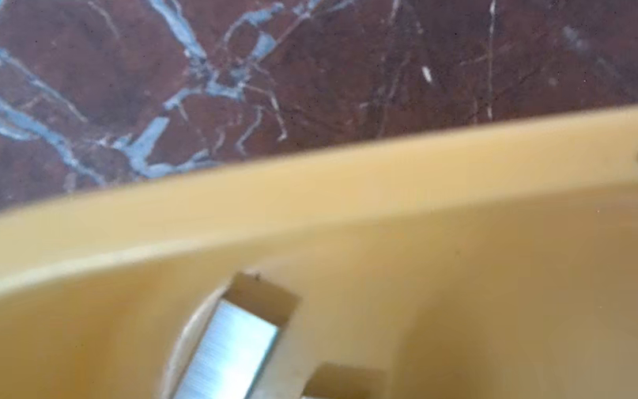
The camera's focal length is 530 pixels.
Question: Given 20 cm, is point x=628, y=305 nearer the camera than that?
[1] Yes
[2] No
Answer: [1]

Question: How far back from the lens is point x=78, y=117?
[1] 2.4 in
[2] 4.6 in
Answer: [2]

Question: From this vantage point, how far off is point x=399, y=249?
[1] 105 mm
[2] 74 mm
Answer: [1]

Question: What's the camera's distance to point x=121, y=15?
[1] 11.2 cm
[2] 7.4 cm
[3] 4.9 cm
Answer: [1]

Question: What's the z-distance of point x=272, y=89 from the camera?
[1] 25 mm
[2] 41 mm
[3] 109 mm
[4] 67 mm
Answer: [3]

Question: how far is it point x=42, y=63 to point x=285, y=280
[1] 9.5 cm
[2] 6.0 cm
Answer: [2]

